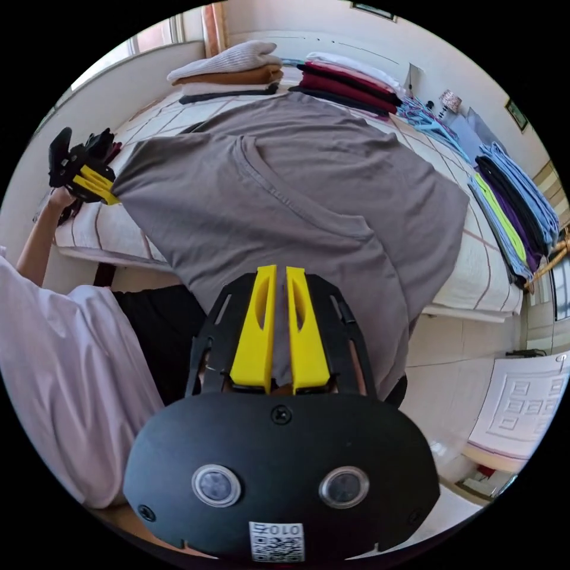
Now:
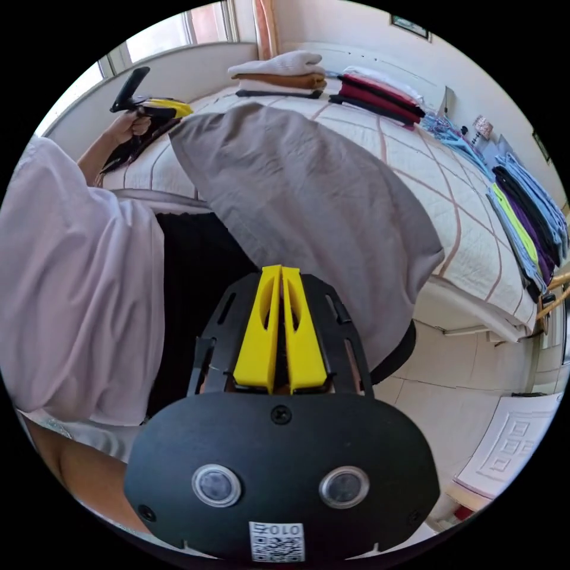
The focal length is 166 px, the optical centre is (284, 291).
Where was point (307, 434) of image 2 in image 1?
on the gripper
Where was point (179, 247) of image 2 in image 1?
[152, 349]
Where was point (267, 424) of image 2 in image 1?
on the gripper
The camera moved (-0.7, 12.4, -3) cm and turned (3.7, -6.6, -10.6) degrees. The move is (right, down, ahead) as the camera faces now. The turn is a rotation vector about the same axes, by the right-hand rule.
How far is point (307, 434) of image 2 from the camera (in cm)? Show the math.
In image 1: it moves with the camera, so can't triangulate
Depth by eye: about 4.0 cm
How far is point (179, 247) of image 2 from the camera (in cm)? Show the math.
In image 1: (152, 349)
Lens distortion: too large to triangulate
Depth by eye: about 21.7 cm
